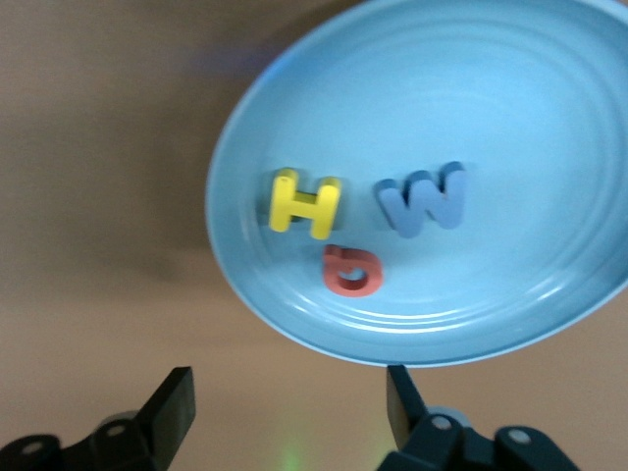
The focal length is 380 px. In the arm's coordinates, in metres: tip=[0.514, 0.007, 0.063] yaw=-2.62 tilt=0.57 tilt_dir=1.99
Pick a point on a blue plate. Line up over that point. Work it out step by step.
Blue plate: at (508, 88)
Where the gripper would land: (301, 282)
Error right in the picture ≈ 0.080 m
Error up in the picture ≈ 0.103 m
Picture right, in the arm's axes = (cos(yaw), sin(yaw)) = (cos(-2.62), sin(-2.62)) = (-0.867, -0.498)
Picture up, in the arm's axes = (-sin(yaw), cos(yaw)) = (0.498, -0.867)
Move = error right * picture right + error up * picture up = 0.080 * (-0.867, -0.498) + 0.103 * (0.498, -0.867) = (-0.018, -0.129) m
Target = tip + move = (0.514, 0.007) + (-0.018, -0.129) = (0.496, -0.122) m
Length of the move = sqrt((-0.018)^2 + (-0.129)^2) = 0.130 m
Lined up already (within 0.02 m)? 0.130 >= 0.02, so no
